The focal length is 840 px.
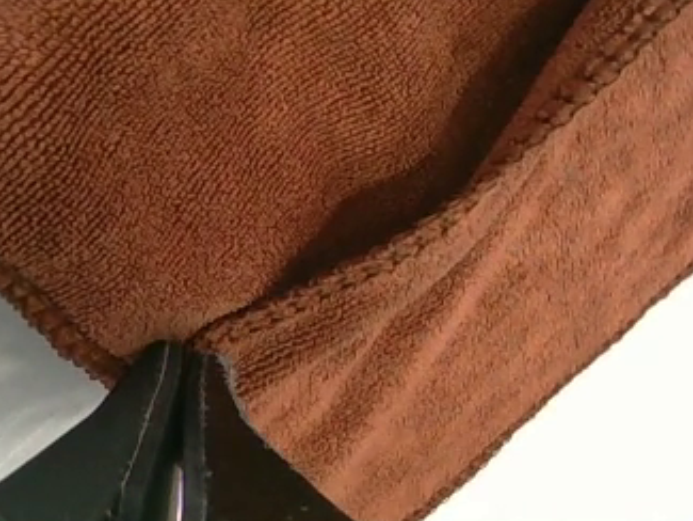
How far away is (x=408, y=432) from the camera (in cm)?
20.5

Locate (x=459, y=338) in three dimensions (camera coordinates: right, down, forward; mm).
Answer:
(25, 18, 199)

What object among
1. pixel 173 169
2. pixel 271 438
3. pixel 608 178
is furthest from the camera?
pixel 608 178

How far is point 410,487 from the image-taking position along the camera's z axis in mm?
220

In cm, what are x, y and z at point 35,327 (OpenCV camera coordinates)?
(-4.8, 1.0, 12.5)

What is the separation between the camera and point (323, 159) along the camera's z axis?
0.147 meters

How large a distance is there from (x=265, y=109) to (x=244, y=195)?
1.4 centimetres

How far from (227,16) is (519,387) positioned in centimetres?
14.1

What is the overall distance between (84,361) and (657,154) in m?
0.144

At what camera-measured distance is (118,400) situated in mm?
111

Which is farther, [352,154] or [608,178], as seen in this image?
[608,178]

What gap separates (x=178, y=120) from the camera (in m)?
0.124

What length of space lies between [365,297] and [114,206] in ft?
0.179

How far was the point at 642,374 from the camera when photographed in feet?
0.899

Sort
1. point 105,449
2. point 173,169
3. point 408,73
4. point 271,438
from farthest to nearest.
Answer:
point 271,438 → point 408,73 → point 173,169 → point 105,449

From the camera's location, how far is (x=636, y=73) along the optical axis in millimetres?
189

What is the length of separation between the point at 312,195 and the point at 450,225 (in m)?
0.029

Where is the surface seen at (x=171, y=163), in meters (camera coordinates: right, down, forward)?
(-0.027, -0.015, 0.126)

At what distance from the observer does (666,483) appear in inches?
13.26

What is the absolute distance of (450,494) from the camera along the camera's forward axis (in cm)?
23.2

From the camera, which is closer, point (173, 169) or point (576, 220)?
point (173, 169)

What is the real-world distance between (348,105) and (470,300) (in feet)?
0.215

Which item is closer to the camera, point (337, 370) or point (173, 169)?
point (173, 169)
